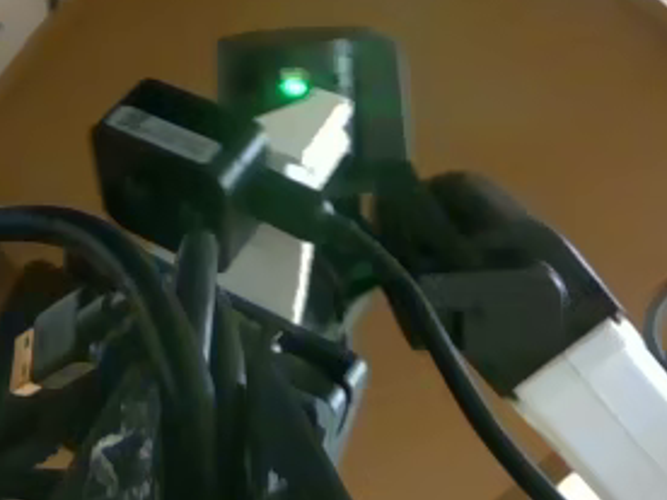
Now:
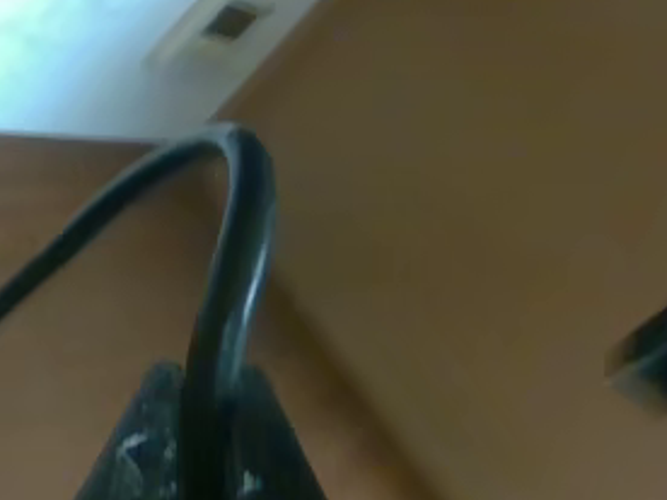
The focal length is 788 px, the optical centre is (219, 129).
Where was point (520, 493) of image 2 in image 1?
hidden
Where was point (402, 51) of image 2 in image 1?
[129, 61]
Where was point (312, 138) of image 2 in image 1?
[53, 148]
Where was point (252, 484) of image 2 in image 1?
on the gripper
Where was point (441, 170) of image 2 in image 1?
hidden
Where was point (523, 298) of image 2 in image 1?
hidden
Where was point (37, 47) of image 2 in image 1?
out of view
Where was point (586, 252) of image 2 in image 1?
hidden
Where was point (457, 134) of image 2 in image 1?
hidden
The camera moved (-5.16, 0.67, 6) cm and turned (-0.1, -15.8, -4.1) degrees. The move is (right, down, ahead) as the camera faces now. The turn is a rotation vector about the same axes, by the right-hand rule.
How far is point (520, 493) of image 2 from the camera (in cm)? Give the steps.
Match in image 1: hidden, so can't triangulate
Estimated depth ≈ 89.8 cm
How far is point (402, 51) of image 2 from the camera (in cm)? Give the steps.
Match in image 1: (129, 61)
Lens distortion: small
Corrected for the turn = (129, 61) rotated by (0.1, 15.8, 4.1) degrees = (353, 61)
Shift in x = 353 − 402 = -49 px
Pixels from centre = 353 − 219 = 134 px
Depth = (focal length × move right − pixels from centre × move ahead) / shift = (788 × (-5.16) − 134 × 6) / (-49) = (-4066.08 − 804) / (-49) = -4870.08 / (-49) = 99.4 cm
